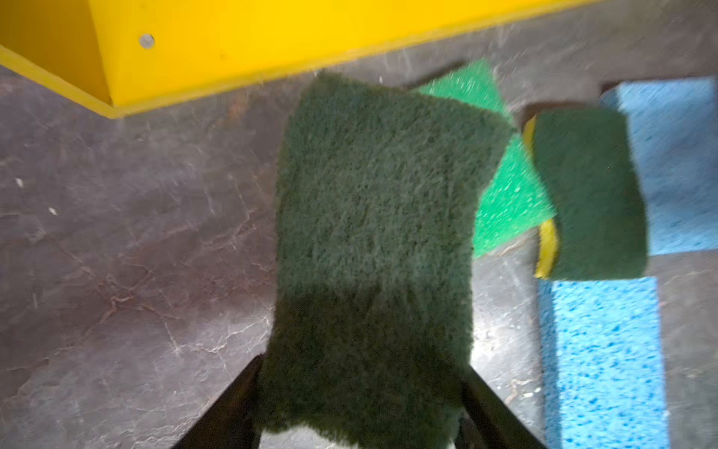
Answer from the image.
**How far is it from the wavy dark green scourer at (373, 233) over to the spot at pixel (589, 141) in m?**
0.189m.

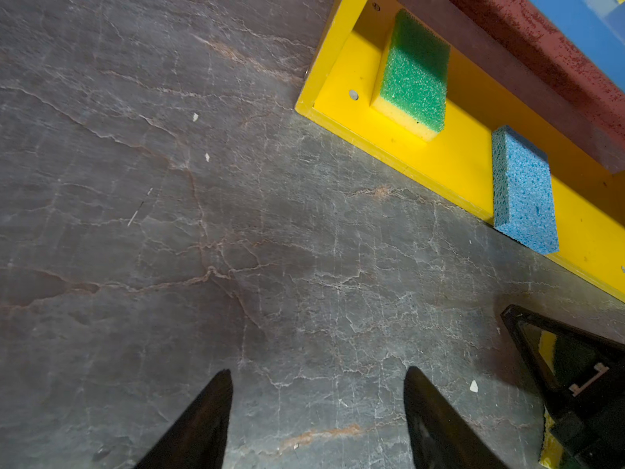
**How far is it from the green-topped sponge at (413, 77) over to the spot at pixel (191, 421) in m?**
0.276m.

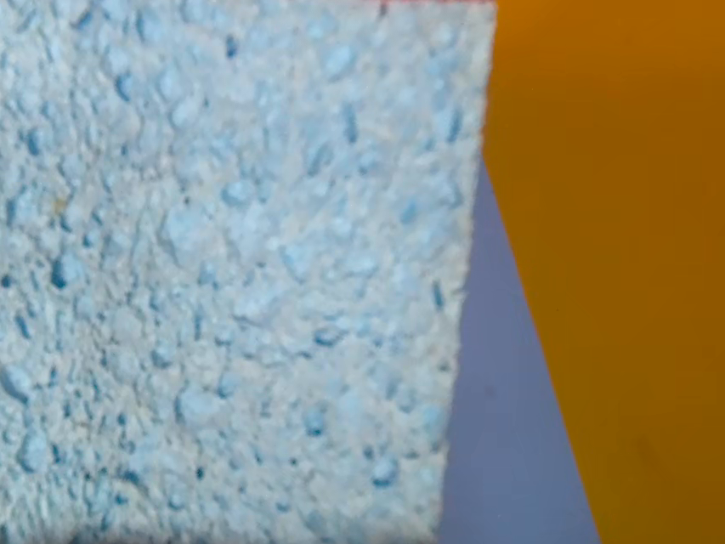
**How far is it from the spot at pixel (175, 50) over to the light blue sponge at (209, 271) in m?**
0.026m.

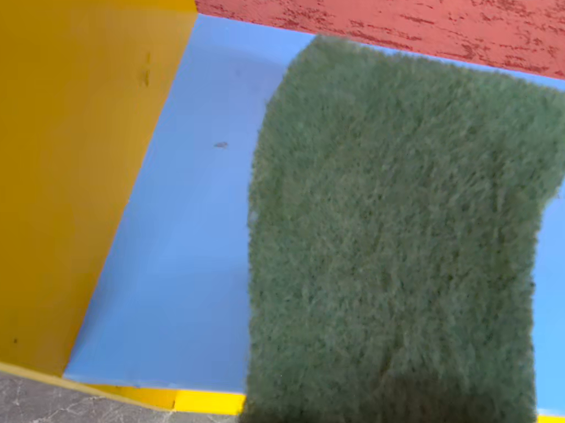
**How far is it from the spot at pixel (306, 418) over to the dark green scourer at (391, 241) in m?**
0.040m.

